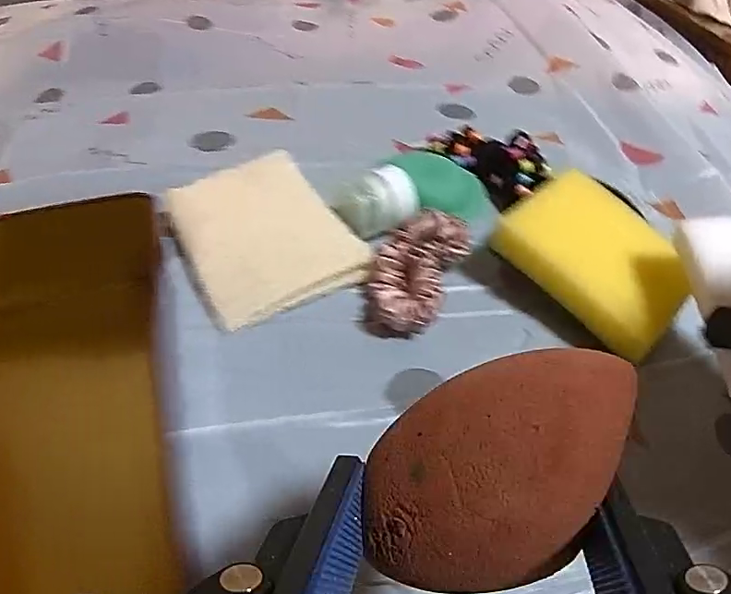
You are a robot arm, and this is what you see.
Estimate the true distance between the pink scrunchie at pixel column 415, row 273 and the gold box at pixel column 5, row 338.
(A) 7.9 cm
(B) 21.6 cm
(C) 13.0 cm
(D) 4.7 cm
B
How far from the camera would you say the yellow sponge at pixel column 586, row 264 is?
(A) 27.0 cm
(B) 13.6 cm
A
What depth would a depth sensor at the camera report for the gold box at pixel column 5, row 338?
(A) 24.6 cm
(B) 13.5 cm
A
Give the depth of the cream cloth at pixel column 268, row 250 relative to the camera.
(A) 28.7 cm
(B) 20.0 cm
A
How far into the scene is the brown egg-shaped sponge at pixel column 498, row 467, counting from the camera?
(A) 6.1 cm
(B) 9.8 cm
B
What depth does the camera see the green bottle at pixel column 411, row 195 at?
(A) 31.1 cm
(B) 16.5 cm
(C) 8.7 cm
A
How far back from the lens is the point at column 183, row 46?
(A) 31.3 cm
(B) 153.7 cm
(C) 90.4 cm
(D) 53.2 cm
D
